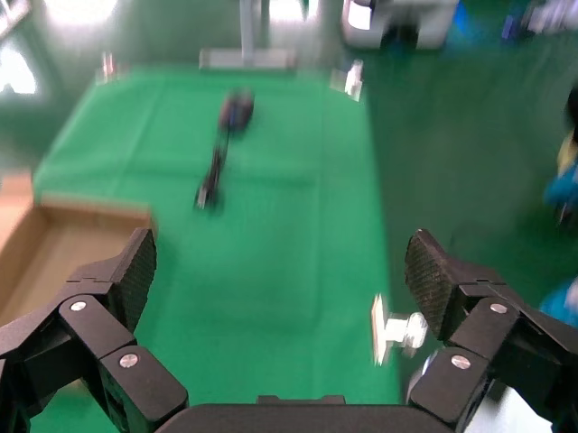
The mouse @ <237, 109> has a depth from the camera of 74 centimeters.
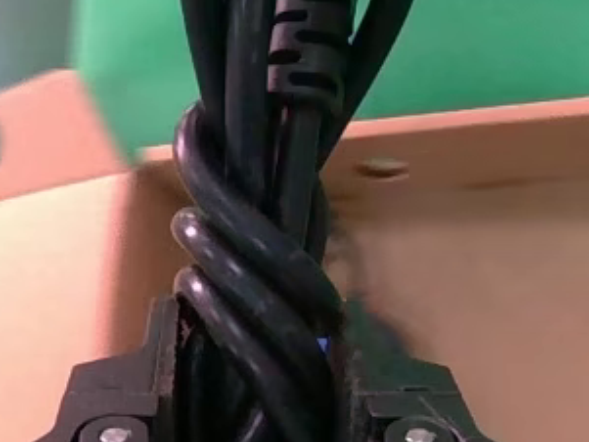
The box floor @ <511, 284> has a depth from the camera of 31 centimeters.
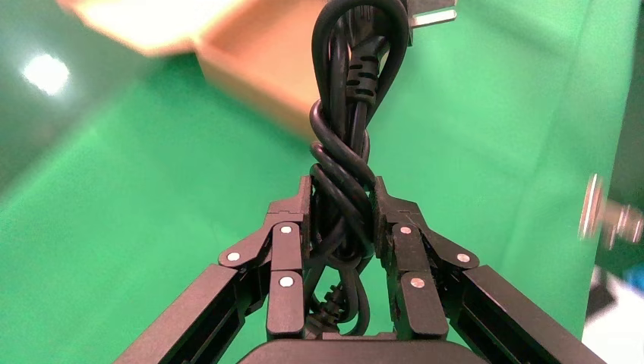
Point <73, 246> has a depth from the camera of 32 centimeters.
